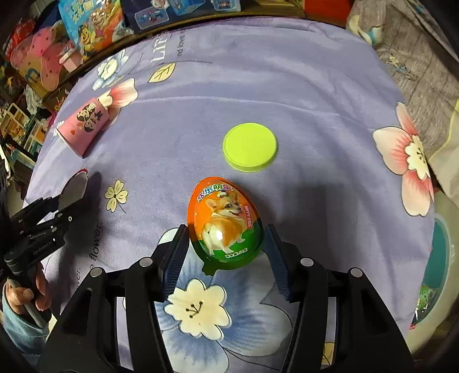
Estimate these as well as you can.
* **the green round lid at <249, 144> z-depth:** 17.5 centimeters.
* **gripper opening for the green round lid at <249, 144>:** 5.5 centimeters.
